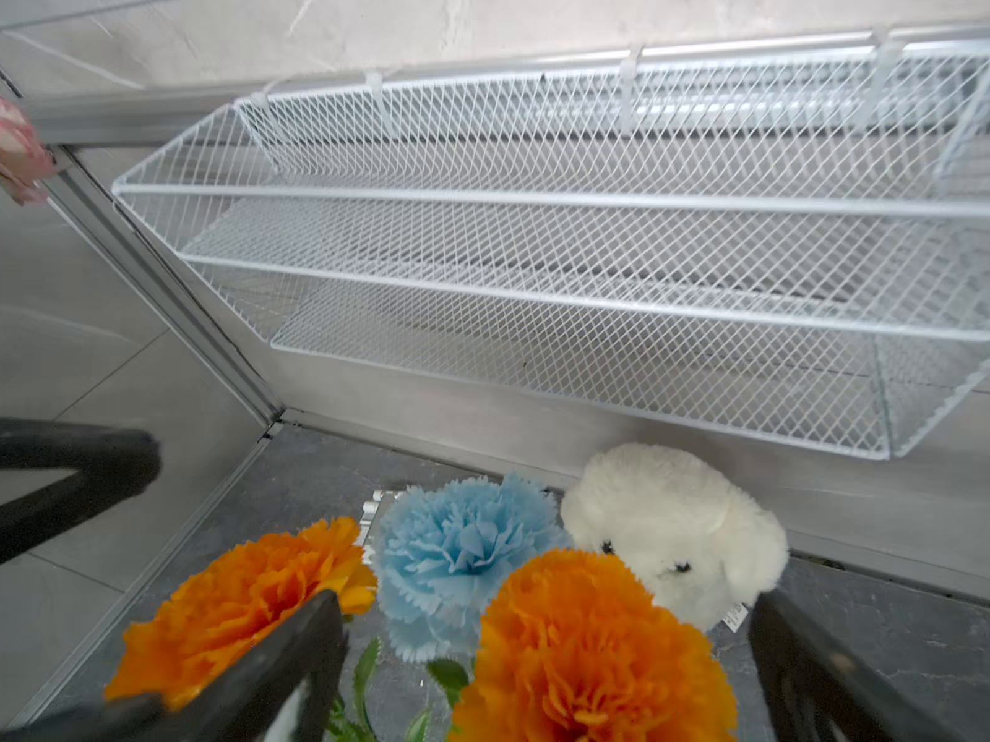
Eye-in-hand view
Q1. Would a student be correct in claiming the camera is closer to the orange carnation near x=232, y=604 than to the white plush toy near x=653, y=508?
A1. yes

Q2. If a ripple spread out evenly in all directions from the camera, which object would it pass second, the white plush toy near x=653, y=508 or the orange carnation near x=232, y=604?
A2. the white plush toy

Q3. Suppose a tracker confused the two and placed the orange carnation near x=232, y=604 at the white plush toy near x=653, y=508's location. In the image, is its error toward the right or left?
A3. right

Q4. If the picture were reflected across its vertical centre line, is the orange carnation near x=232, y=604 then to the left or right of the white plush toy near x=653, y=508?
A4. right

